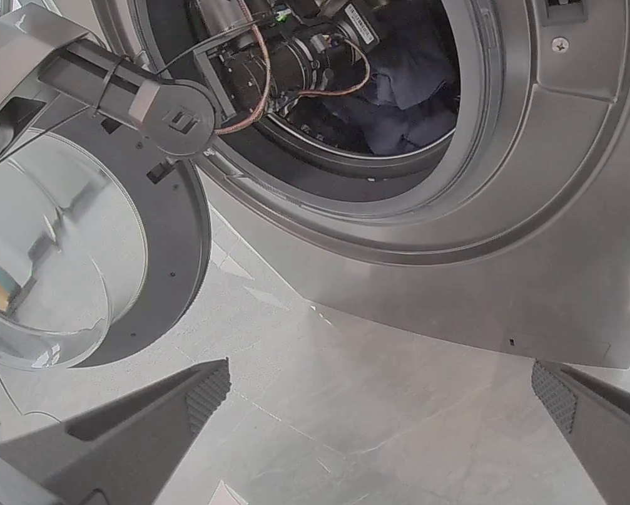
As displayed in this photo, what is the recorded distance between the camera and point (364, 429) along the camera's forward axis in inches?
19.22

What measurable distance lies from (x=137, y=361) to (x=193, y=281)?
0.63 meters

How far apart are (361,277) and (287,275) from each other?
21.1 cm

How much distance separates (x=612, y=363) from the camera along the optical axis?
312 millimetres

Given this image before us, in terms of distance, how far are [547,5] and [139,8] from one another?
0.31 meters

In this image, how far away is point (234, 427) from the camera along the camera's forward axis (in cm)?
61.5

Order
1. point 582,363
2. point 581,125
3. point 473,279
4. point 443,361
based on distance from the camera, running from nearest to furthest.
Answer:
1. point 581,125
2. point 473,279
3. point 582,363
4. point 443,361

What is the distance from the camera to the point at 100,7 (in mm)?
250

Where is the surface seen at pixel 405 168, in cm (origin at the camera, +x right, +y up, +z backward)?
(8.4, 7.8, -29.2)

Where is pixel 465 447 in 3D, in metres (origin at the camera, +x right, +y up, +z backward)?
(0.195, -0.279, -0.393)

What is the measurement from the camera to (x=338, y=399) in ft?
1.78

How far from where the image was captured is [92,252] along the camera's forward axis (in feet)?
1.02

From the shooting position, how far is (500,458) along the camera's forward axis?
0.36 m

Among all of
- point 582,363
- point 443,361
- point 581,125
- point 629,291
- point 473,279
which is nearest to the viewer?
point 581,125

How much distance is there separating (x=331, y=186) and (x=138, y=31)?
0.26 metres

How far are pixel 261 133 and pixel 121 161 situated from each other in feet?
0.55

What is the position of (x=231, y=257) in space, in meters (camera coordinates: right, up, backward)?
(-0.247, -0.017, -0.967)

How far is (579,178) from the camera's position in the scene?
15.0cm

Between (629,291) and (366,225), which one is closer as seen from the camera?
(629,291)

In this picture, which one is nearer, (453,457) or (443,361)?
(453,457)

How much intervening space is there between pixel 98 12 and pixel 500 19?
37.8 centimetres

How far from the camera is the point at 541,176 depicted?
0.550ft

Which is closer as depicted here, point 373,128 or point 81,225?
point 81,225
